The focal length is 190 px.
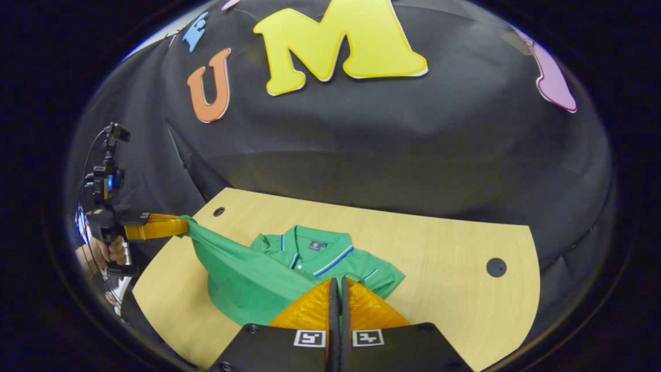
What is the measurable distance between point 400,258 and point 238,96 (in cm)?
60.0

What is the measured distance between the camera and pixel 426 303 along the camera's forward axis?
0.723ft

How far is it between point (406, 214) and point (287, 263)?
0.31 metres

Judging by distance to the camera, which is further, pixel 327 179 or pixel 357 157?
pixel 327 179

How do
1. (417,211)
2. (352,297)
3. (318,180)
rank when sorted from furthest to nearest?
(318,180), (417,211), (352,297)

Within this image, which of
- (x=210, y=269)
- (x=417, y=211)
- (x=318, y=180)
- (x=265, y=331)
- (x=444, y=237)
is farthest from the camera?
(x=318, y=180)

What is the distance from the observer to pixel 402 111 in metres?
0.28

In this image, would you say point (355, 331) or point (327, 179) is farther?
point (327, 179)

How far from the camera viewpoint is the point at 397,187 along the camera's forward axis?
395 mm

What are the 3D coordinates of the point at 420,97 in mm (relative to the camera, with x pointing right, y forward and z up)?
(148, 250, 173)

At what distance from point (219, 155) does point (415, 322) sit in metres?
0.79

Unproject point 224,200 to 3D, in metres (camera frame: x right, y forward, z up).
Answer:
(-0.442, 0.673, -0.060)

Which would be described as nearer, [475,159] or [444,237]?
[475,159]

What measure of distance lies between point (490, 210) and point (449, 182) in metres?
0.15

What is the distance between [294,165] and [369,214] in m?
0.24

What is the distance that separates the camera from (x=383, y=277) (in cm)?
28.8

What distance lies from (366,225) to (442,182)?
0.21m

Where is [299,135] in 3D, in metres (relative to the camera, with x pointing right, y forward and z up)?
(-0.072, 0.413, 0.133)

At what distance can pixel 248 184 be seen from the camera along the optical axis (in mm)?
645

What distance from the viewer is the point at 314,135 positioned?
1.295ft

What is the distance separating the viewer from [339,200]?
50.6 centimetres

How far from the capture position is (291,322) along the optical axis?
0.07m

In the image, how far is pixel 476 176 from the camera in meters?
0.28
